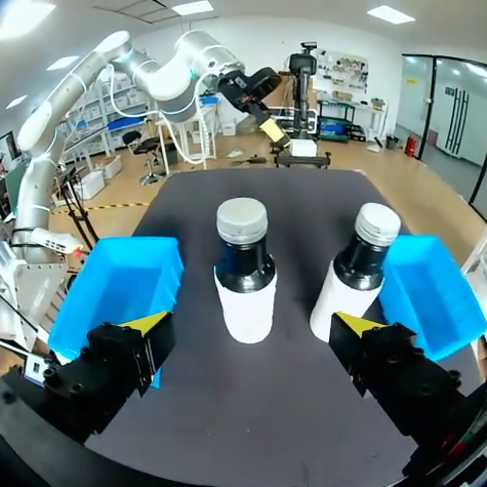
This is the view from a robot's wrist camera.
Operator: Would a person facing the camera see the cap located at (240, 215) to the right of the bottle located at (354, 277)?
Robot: yes
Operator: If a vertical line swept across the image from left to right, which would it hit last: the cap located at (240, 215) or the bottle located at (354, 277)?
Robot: the bottle
